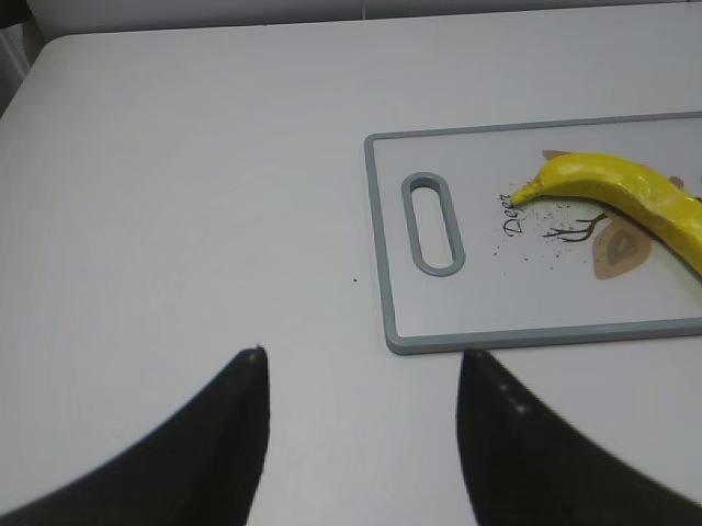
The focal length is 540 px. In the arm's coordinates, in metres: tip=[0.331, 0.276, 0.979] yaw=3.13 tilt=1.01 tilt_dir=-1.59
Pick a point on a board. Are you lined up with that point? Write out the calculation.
Board: at (550, 271)
Spot straight below the gripper: below the image
Offset right in the image ≈ 0.146 m
Offset up in the image ≈ 0.186 m
Image right, in the arm's axes = (cos(yaw), sin(yaw)) = (cos(3.13), sin(3.13)) = (-1.000, 0.012)
Image up, in the arm's axes = (-sin(yaw), cos(yaw)) = (-0.012, -1.000)
Move = offset right × image right + offset up × image up = 0.146 × (-1.000, 0.012) + 0.186 × (-0.012, -1.000) = (-0.148, -0.184) m
Goal = tip + move = (0.331, 0.276) + (-0.148, -0.184) = (0.183, 0.092) m
Distance to move = √((-0.148)² + (-0.184)²) = 0.236 m
Lined up (within 0.02 m)? 0.236 ≥ 0.02, so no
